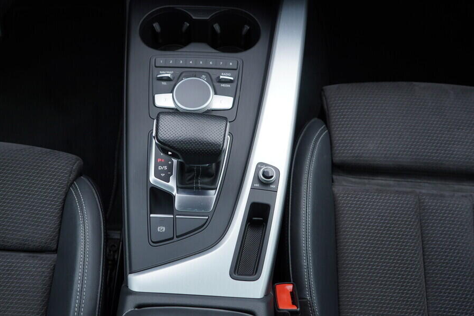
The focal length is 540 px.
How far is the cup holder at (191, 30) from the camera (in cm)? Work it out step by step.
Endpoints: (139, 27), (260, 31)
Physical size ~ 21.2 cm
Apparent size = sqrt((260 - 139)**2 + (31 - 27)**2) = 121 px
Depth = focal length * physical size / apparent size = 540 * 21.2 / 121 = 94.6 cm
